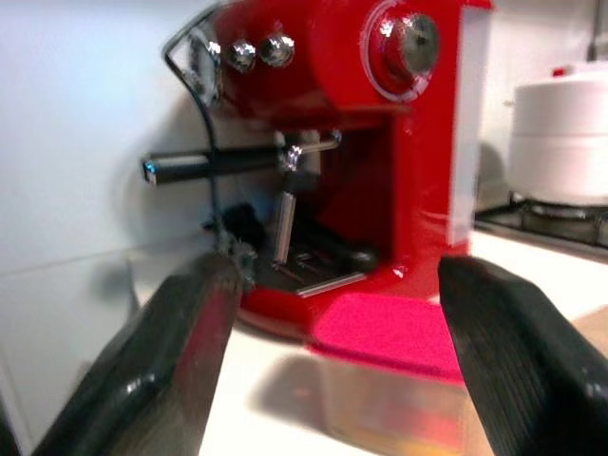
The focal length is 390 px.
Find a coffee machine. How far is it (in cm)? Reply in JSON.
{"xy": [366, 87], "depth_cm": 29.7}
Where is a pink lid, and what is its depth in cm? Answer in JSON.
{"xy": [400, 334], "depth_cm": 21.8}
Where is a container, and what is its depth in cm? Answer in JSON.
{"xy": [395, 396], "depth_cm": 20.8}
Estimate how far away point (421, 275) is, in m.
0.383
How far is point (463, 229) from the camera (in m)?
0.406
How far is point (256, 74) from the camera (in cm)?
29.8
